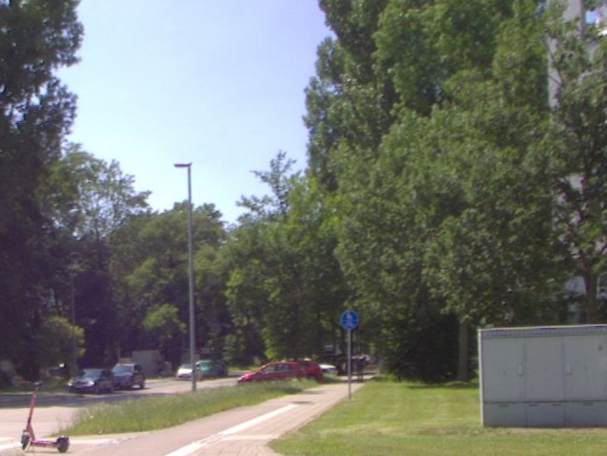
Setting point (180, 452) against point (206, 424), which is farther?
point (206, 424)

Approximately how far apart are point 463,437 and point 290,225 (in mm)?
41807

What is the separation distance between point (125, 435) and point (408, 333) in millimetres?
32574

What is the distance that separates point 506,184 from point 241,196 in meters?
36.6

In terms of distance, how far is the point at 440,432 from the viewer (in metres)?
15.4

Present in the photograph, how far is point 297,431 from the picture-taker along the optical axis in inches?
640

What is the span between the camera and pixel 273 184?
59.5m

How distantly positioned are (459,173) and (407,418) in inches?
387

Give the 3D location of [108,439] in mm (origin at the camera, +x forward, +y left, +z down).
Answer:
(16626, 3845, 4012)

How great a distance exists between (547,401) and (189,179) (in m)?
20.0

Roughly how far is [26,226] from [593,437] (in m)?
45.9

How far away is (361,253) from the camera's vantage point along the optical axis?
41.6 meters

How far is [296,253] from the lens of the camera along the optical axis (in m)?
53.8

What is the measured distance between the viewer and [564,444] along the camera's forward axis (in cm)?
1311

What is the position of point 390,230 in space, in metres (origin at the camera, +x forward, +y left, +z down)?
(45.24, -4.16, 0.19)

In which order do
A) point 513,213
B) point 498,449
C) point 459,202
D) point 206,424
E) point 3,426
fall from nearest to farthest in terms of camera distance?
point 498,449
point 206,424
point 3,426
point 513,213
point 459,202

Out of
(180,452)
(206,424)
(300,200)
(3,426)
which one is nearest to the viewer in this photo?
(180,452)

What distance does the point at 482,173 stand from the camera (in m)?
25.3

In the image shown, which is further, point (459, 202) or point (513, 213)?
point (459, 202)

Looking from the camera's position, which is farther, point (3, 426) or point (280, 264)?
point (280, 264)

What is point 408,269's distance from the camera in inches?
1621

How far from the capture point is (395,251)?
1564 inches

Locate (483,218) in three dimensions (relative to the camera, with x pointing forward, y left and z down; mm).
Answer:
(24475, -4599, -160)
